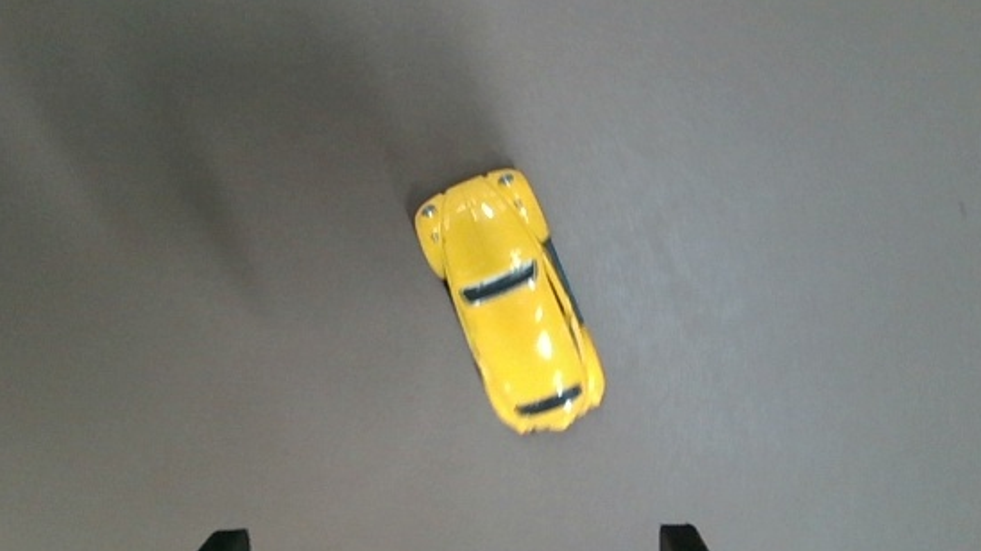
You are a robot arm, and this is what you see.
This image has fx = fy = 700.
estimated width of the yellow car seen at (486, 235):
1.6in
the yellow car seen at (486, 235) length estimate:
3.9in
